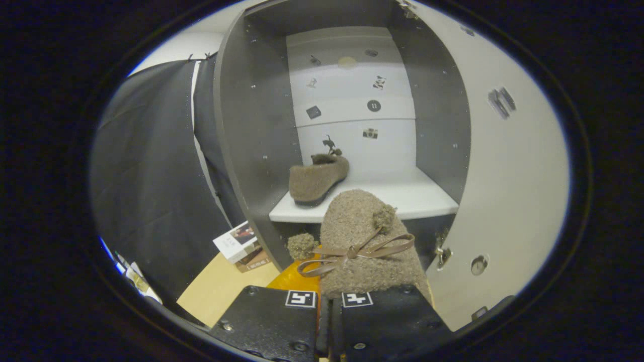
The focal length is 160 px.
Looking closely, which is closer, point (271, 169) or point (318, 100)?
point (271, 169)

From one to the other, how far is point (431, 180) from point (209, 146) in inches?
41.00

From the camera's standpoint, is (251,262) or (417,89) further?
(251,262)

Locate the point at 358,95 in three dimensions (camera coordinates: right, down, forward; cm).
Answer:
(8.9, -28.0, 38.6)

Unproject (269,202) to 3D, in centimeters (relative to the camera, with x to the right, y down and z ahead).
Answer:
(-11.0, 4.5, 29.8)

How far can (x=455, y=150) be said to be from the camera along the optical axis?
213 millimetres

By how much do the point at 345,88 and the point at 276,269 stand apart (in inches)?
28.47

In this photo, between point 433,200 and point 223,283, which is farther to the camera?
point 223,283

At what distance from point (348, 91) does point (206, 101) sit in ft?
2.854

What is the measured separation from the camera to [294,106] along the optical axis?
0.423 metres

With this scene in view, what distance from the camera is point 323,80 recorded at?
1.252ft

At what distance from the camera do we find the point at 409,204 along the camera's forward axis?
0.818 ft

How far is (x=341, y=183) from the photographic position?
392mm

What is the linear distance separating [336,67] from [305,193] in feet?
1.404

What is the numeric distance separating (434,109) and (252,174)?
15.44 inches

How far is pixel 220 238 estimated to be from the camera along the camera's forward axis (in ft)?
1.653

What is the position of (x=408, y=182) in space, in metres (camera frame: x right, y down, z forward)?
(0.187, -0.001, 0.337)

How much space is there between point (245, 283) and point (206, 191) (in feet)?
2.152

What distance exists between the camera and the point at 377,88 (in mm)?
367

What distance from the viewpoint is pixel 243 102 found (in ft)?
0.714

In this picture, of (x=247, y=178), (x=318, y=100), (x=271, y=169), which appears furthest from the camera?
(x=318, y=100)

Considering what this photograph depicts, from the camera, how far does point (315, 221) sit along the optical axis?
271 mm

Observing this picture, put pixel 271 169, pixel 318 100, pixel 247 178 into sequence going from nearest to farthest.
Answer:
pixel 247 178
pixel 271 169
pixel 318 100
